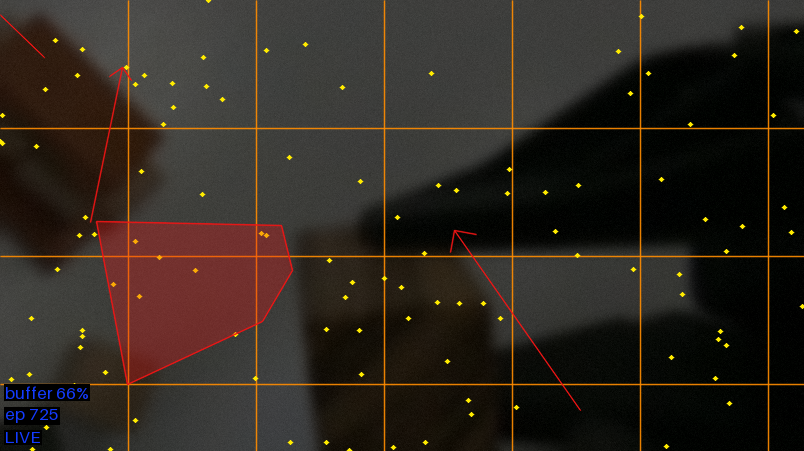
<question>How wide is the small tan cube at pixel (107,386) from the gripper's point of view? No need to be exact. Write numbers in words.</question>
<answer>thirty-six millimetres</answer>
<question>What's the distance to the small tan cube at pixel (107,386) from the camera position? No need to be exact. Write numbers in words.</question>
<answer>three hundred eighty millimetres</answer>
